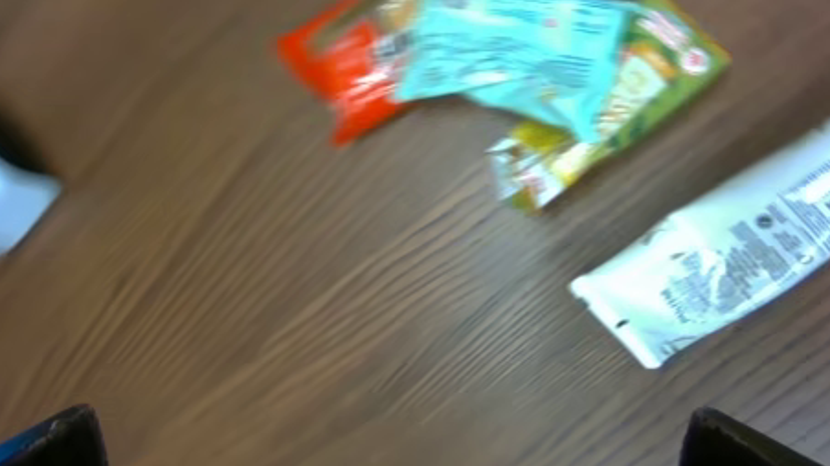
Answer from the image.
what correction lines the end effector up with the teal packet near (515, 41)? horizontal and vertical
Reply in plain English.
It needs 2.7 in right and 1.0 in up.
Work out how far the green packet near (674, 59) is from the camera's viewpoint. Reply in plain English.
12.3 in, roughly.
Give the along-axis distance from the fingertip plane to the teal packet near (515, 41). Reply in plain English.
I'd say 10.8 in.
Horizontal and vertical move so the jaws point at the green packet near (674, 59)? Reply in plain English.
I'd say 5.9 in right and 0.8 in up.
